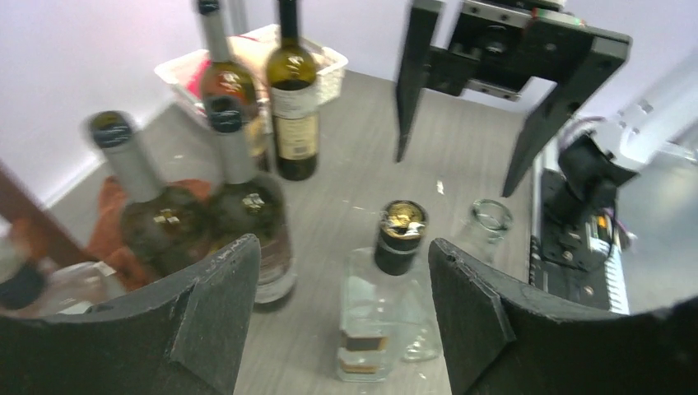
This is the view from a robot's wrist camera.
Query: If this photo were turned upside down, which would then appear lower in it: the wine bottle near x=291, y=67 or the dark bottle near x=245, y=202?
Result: the wine bottle
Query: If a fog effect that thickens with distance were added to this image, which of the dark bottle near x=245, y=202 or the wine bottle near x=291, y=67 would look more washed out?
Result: the wine bottle
